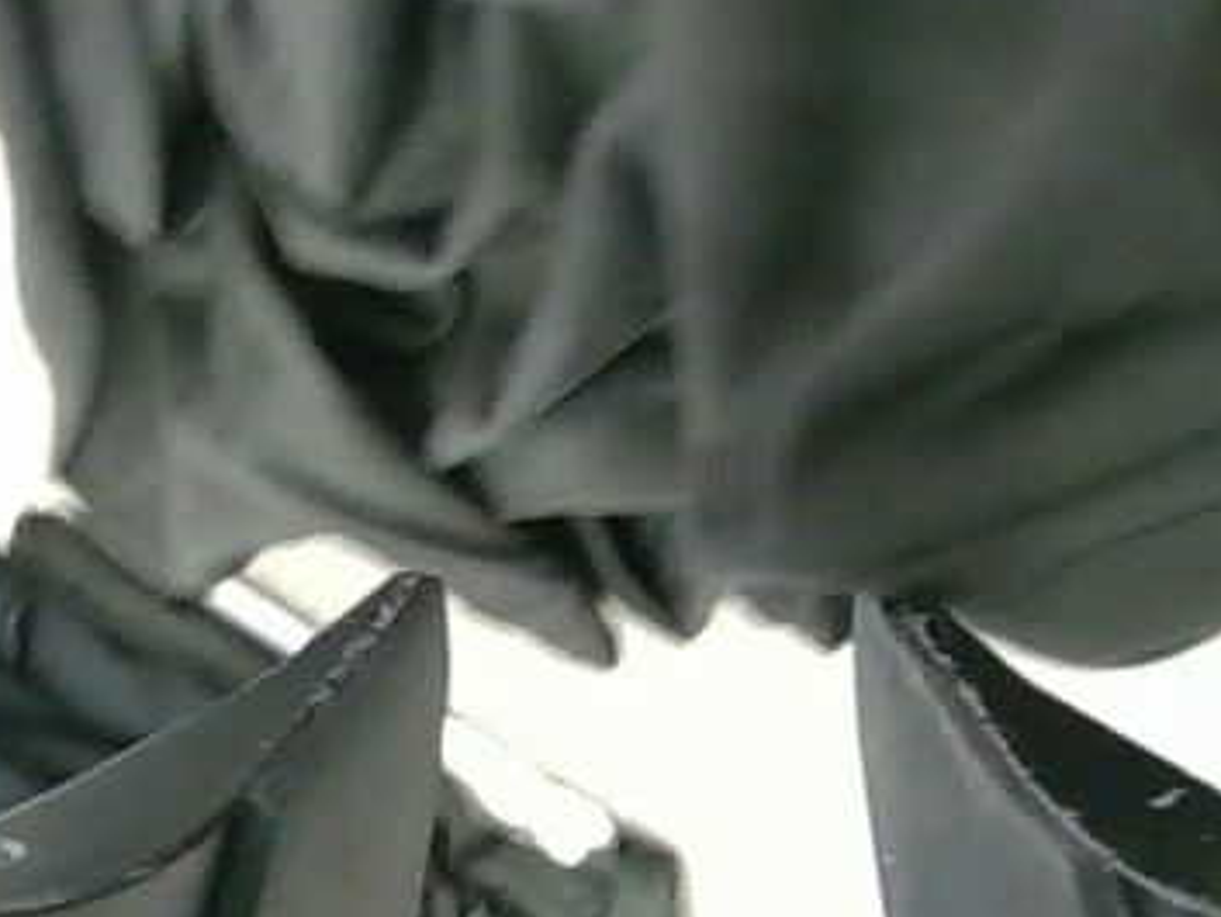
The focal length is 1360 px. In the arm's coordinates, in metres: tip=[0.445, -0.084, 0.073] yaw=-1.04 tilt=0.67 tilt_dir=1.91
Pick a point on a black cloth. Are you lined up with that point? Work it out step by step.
Black cloth: at (1039, 115)
Where the gripper would land, going straight down: (695, 555)
Offset right in the image ≈ 0.023 m
Offset up in the image ≈ 0.056 m
Image right, in the arm's axes = (cos(yaw), sin(yaw)) = (cos(-1.04), sin(-1.04)) = (0.506, -0.862)
Image up, in the arm's axes = (-sin(yaw), cos(yaw)) = (0.862, 0.506)
Move = offset right * image right + offset up * image up = 0.023 * (0.506, -0.862) + 0.056 * (0.862, 0.506) = (0.060, 0.009) m
Target = tip + move = (0.445, -0.084) + (0.060, 0.009) = (0.505, -0.075) m
Length of the move = sqrt(0.060^2 + 0.009^2) = 0.061 m
Lined up (within 0.02 m)? 0.061 >= 0.02, so no
